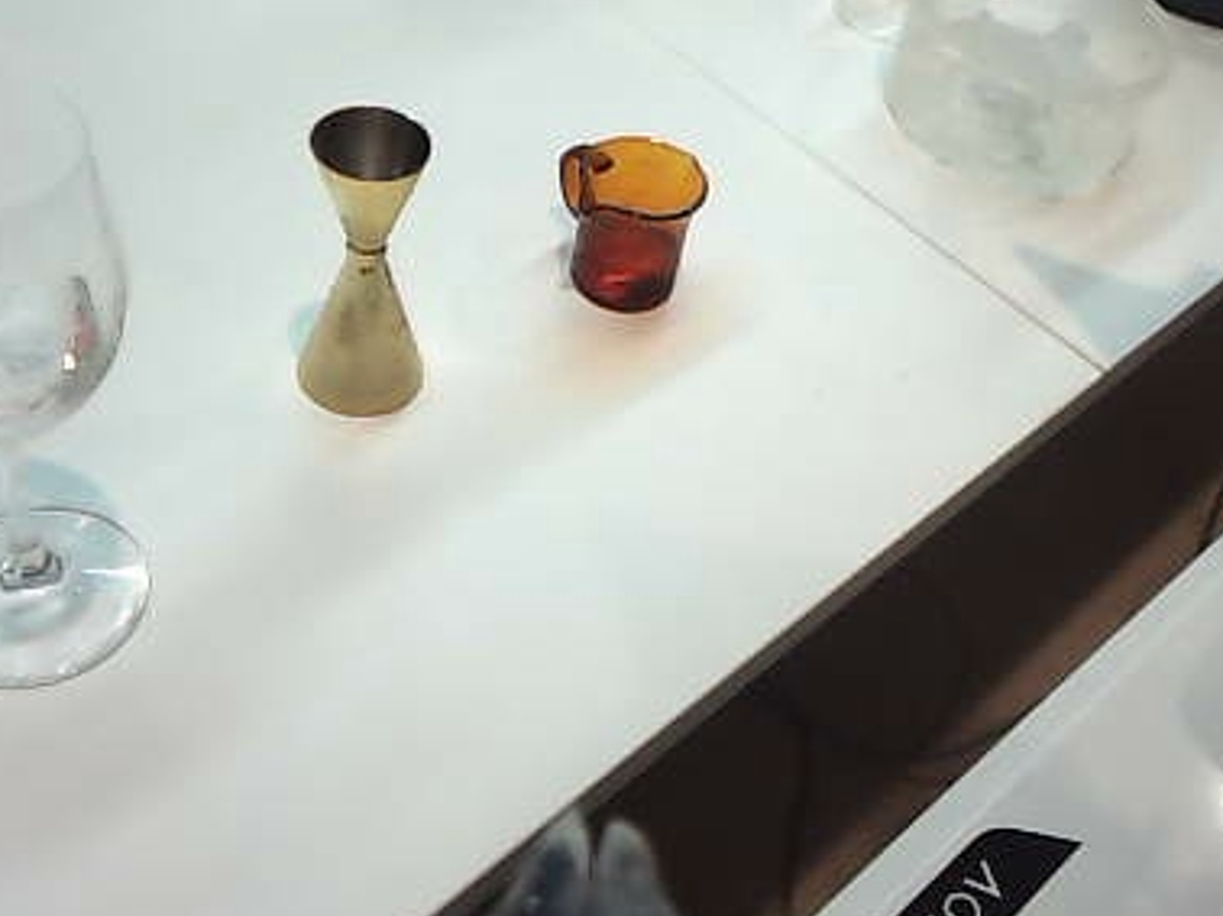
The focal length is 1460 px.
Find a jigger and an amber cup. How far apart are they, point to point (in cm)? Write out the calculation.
Jigger: at (360, 360), depth ~ 58.8 cm
Amber cup: at (632, 195), depth ~ 66.9 cm
Gap in the image plane ~ 12.6 cm
Depth gap = 66.9 - 58.8 = 8.1 cm
Total distance = sqrt(gap in the image plane**2 + depth gap**2) = sqrt(12.6**2 + 8.1**2) = 15.0 cm
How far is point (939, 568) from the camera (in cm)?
154.9
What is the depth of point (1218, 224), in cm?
82.9
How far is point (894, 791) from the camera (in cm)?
135.3
